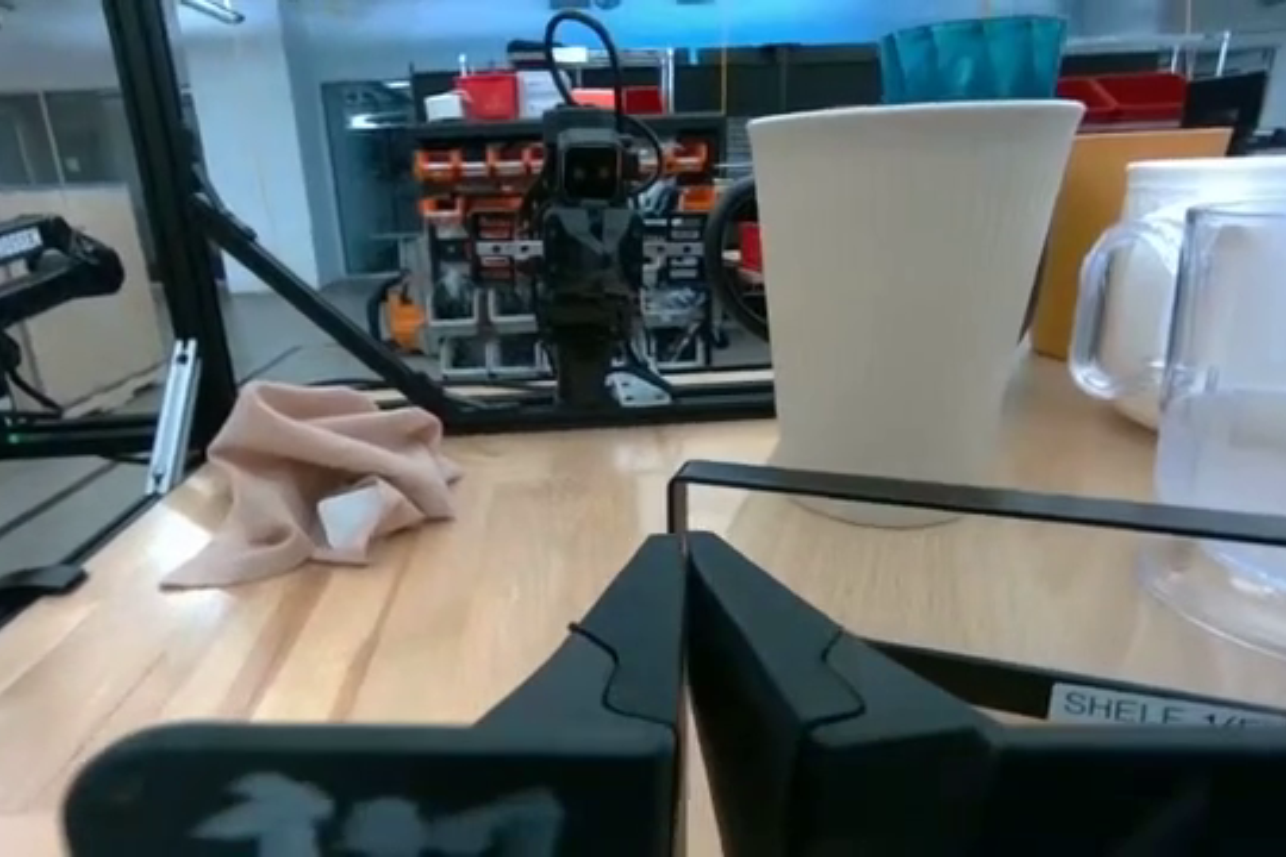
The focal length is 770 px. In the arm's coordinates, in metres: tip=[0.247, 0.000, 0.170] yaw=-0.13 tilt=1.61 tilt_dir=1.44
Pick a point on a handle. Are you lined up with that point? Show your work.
Handle: at (1089, 293)
Where the gripper would land if lowered straight down: below the image
Error right in the image ≈ 0.116 m
Error up in the image ≈ 0.102 m
Image right, in the arm's axes = (cos(yaw), sin(yaw)) = (cos(-0.13), sin(-0.13)) = (0.992, -0.130)
Image up, in the arm's axes = (-sin(yaw), cos(yaw)) = (0.130, 0.992)
Move = error right × image right + error up × image up = 0.116 × (0.992, -0.130) + 0.102 × (0.130, 0.992) = (0.128, 0.086) m
Goal = tip + move = (0.247, 0.000) + (0.128, 0.086) = (0.375, 0.086) m
Distance to move = √(0.128² + 0.086²) = 0.154 m
Lined up (within 0.02 m)? 0.154 ≥ 0.02, so no
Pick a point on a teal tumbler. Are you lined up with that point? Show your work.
Teal tumbler: at (984, 58)
Where the gripper would land if lowered straight down: below the image
Error right in the image ≈ 0.176 m
Error up in the image ≈ 0.309 m
Image right, in the arm's axes = (cos(yaw), sin(yaw)) = (cos(-0.13), sin(-0.13)) = (0.992, -0.130)
Image up, in the arm's axes = (-sin(yaw), cos(yaw)) = (0.130, 0.992)
Move = error right × image right + error up × image up = 0.176 × (0.992, -0.130) + 0.309 × (0.130, 0.992) = (0.215, 0.284) m
Goal = tip + move = (0.247, 0.000) + (0.215, 0.284) = (0.462, 0.284) m
Distance to move = √(0.215² + 0.284²) = 0.356 m
Lined up (within 0.02 m)? 0.356 ≥ 0.02, so no
